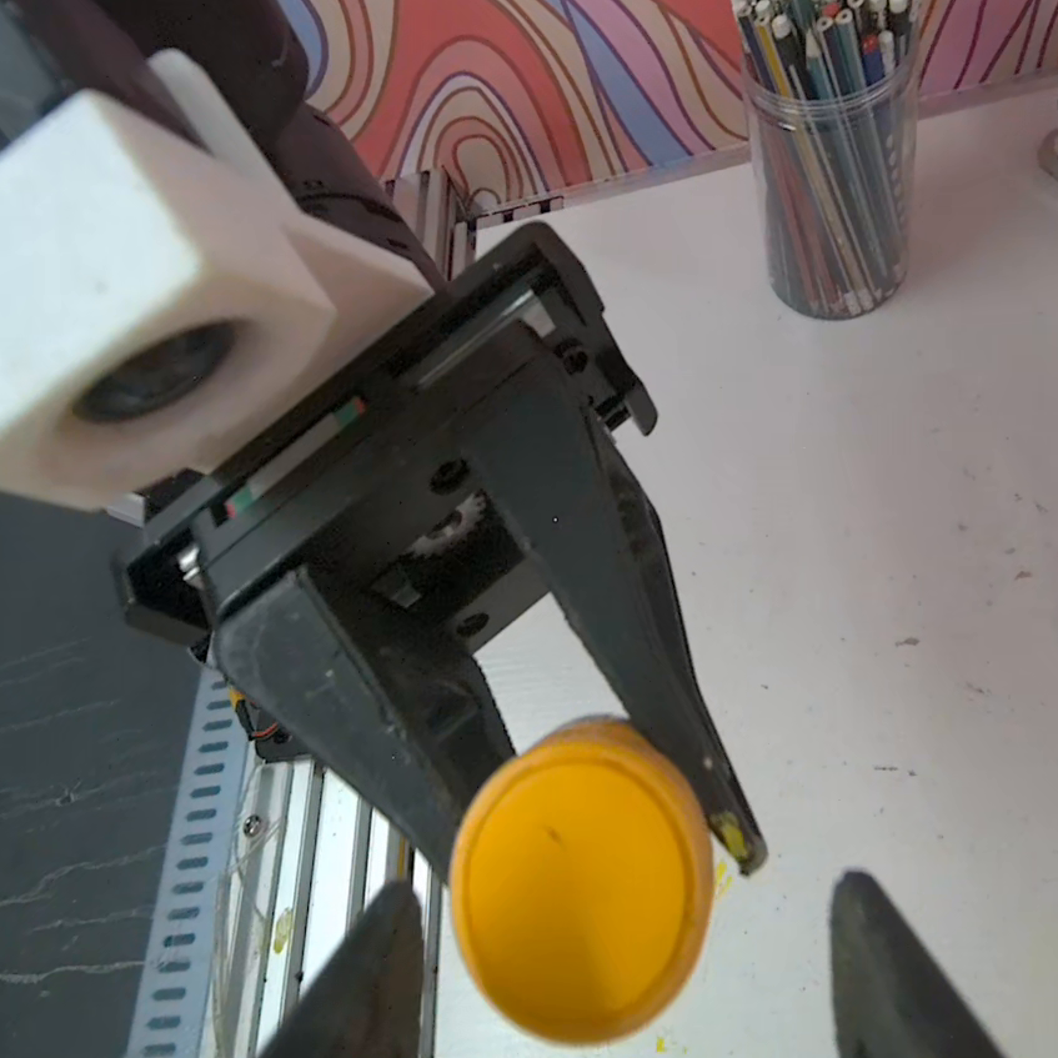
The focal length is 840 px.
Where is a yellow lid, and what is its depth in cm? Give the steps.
Pixel: (585, 853)
Opposite edges: (464, 960), (702, 817)
Size in pixels = √((702 − 464)² + (960 − 817)²) = 278 px
Actual size ≈ 3.4 cm
Depth = focal length × actual size / size in pixels = 840 × 3.4 / 278 = 10.3 cm
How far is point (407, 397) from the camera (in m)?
0.150
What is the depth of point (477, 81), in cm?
60.3
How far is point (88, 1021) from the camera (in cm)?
40.9
